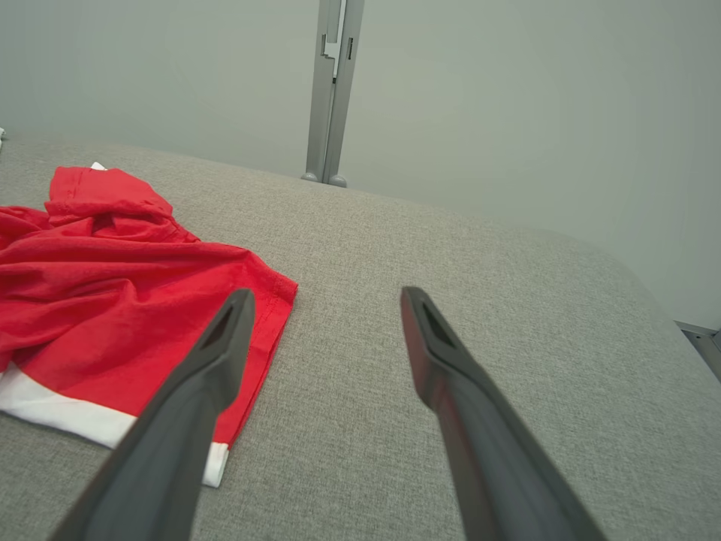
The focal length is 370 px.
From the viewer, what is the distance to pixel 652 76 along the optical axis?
609 millimetres

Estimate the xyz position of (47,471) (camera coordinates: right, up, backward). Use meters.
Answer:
(-0.153, -0.100, -0.160)

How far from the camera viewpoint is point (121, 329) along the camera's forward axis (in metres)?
0.194

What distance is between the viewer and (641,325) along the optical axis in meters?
0.341

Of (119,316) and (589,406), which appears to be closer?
(119,316)

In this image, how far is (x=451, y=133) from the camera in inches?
27.60

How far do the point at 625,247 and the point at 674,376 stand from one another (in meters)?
0.563

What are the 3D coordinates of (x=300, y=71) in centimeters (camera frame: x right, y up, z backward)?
(-10.9, 36.4, -66.1)

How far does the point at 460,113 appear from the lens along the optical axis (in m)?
0.679

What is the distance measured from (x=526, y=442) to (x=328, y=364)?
0.180 m

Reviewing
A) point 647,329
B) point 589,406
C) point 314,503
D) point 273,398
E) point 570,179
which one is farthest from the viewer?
point 570,179

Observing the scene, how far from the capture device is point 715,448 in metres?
0.258

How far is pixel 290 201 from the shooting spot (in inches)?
15.55

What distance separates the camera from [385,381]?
0.776ft

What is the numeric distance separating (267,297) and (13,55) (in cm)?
95.1

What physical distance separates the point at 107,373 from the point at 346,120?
2.091 feet

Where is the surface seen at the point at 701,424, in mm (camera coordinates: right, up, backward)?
(231, -105, -271)

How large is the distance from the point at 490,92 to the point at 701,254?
520 millimetres

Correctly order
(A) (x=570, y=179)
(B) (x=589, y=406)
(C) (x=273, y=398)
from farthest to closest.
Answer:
(A) (x=570, y=179)
(B) (x=589, y=406)
(C) (x=273, y=398)

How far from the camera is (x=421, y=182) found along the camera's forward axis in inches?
29.98

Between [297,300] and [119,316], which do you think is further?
[297,300]

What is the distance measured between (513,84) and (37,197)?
693 millimetres

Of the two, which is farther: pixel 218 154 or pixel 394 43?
pixel 218 154
